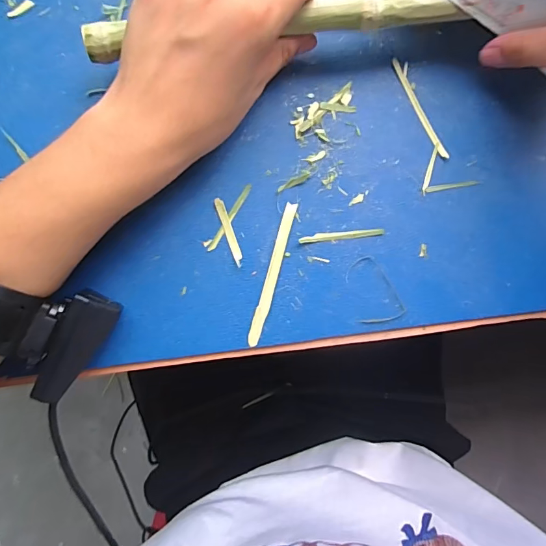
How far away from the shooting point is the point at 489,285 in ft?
1.020

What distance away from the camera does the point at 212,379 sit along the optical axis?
0.575 metres

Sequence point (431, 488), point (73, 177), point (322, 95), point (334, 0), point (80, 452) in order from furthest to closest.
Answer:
point (80, 452)
point (431, 488)
point (322, 95)
point (334, 0)
point (73, 177)

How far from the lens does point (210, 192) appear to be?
29.5 cm

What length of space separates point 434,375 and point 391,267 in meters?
0.381

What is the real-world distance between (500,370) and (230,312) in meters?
1.180

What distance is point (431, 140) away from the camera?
30.8cm

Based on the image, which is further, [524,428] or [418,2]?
[524,428]

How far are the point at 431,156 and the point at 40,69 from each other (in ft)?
0.934

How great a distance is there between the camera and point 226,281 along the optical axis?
296 millimetres

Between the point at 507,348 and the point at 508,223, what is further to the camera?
the point at 507,348

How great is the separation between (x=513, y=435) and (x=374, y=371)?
3.030ft

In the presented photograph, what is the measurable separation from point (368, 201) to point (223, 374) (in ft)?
1.196

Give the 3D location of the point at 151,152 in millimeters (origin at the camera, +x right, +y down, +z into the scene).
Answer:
(-70, -69, 239)

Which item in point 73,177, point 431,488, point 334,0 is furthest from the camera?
point 431,488

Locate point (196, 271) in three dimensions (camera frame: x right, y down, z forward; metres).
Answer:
(-0.054, -0.001, 0.294)

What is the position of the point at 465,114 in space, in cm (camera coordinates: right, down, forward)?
(14.3, -11.8, 31.2)

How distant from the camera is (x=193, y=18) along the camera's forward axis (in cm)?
23.2

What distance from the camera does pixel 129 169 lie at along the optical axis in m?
0.239

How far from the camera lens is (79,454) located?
1046 millimetres

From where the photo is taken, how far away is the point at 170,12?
0.234 m

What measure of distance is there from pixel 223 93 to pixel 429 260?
0.184 m

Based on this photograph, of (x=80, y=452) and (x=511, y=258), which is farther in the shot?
(x=80, y=452)
